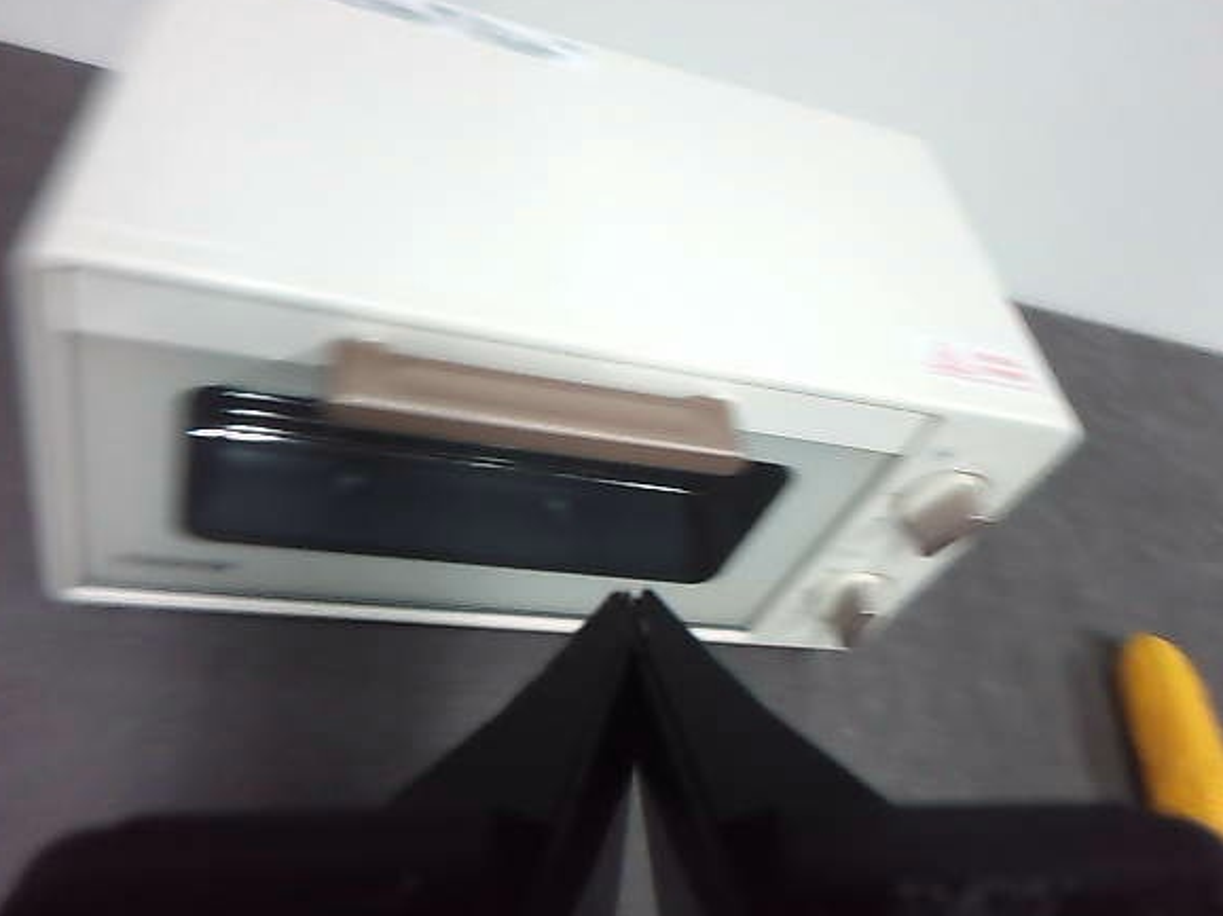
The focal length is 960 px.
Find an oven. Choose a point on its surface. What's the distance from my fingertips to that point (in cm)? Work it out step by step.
Where the fingertips would meet: pixel (639, 659), depth ≈ 12.3 cm
Oven: pixel (513, 301), depth ≈ 31.8 cm
Ahead = object depth - fingertip depth = 31.8 - 12.3 = 19.5 cm
Right of the fingertips ≈ -4.0 cm
Down from the fingertips ≈ -7.2 cm
Total distance = √(ahead² + right² + down²) = √(19.5² + (-4.0)² + (-7.2)²) = 21.2 cm
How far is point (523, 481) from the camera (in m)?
0.380
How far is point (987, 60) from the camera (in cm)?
70.1
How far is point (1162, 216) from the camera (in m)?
0.813
